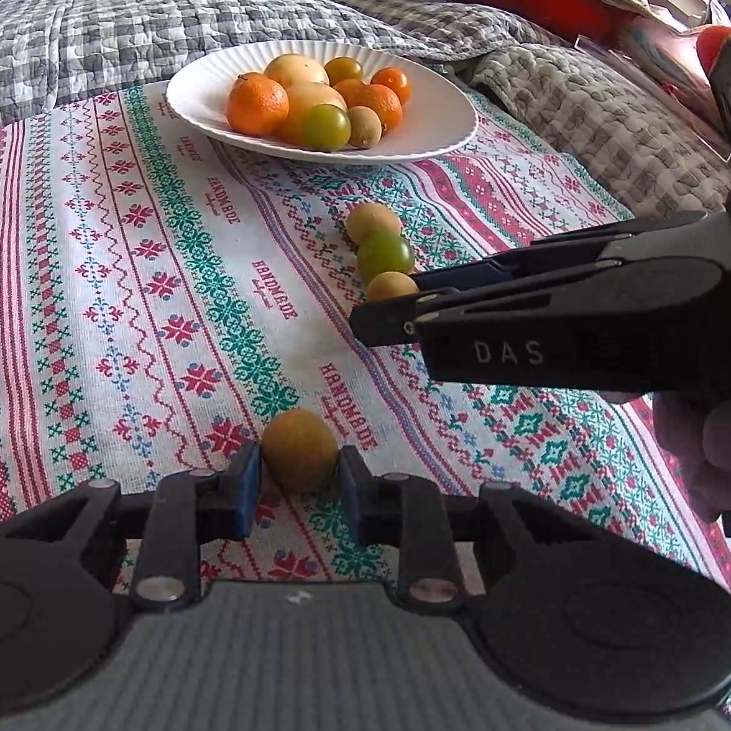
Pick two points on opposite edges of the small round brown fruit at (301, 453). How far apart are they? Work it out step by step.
True size ≈ 2.9 cm
Edges: (289, 409), (311, 491)
Apparent size = √((311 − 289)² + (491 − 409)²) = 85 px
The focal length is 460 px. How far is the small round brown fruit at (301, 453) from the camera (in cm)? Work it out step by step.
Depth = focal length × true size ÷ apparent size = 460 × 2.9 ÷ 85 = 15.7 cm
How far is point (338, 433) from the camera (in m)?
0.178
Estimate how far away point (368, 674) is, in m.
0.045
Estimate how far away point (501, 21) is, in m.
0.402
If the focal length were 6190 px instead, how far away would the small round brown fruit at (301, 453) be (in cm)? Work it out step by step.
Depth = focal length × true size ÷ apparent size = 6190 × 2.9 ÷ 85 = 211.2 cm
